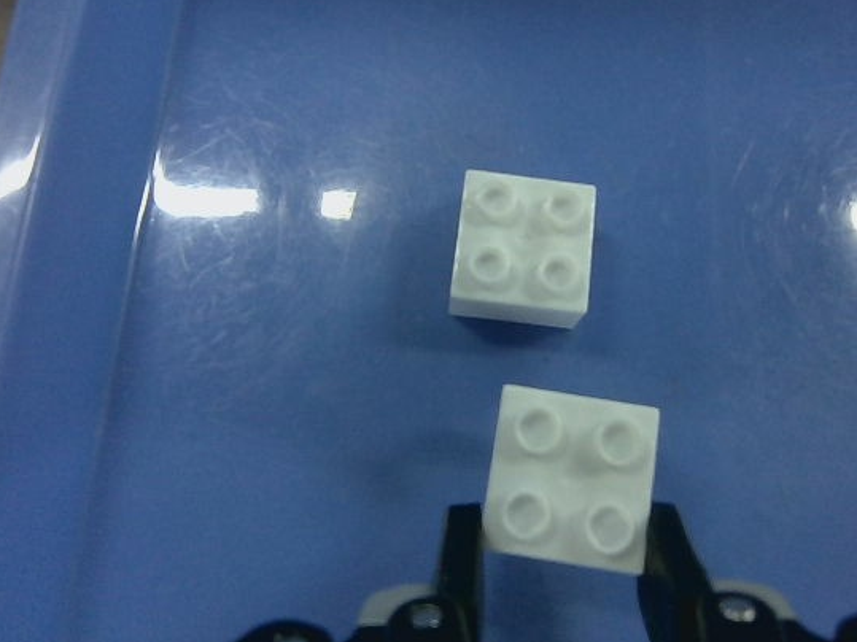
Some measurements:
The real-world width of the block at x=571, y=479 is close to 3.1cm.
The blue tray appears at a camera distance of 19.6cm.
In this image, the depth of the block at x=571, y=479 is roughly 14.3cm.
